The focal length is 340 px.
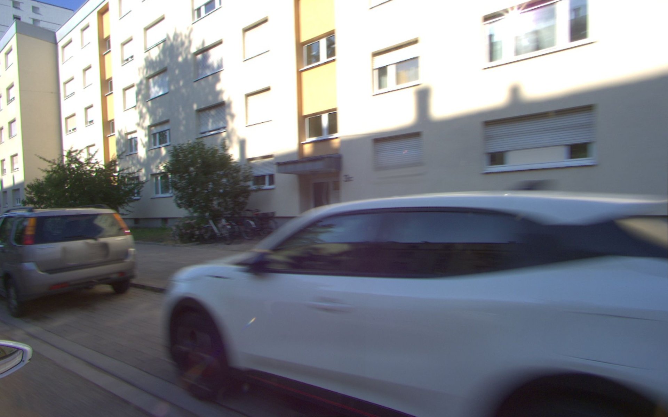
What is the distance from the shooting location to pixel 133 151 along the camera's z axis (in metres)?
22.6

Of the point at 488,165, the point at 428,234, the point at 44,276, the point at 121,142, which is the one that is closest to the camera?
the point at 428,234

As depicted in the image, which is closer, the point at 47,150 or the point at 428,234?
the point at 428,234

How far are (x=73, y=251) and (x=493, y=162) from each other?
1003 centimetres

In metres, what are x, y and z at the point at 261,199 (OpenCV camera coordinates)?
(-3.17, -0.63, 14.84)

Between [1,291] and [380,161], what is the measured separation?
9647 millimetres

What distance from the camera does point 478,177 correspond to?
956 cm

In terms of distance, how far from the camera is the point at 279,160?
46.2ft

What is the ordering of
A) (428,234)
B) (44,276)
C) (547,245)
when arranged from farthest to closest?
(44,276) > (428,234) > (547,245)

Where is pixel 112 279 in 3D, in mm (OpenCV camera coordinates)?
(-3657, 1033, 5638)

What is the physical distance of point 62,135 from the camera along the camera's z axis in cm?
2897

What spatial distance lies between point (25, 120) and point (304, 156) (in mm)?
27327

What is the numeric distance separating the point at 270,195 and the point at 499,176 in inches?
350

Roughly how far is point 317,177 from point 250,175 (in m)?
2.74

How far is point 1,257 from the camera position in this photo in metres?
5.26

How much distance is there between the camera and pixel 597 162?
8.02m

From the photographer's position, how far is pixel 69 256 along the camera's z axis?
517 centimetres

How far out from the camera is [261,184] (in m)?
14.3

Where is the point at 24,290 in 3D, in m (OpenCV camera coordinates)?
(-4.36, 1.03, 4.81)

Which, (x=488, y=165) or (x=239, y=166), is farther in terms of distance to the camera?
(x=239, y=166)

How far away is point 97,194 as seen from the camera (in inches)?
688

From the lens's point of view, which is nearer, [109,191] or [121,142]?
[109,191]

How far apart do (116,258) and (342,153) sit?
8114 millimetres
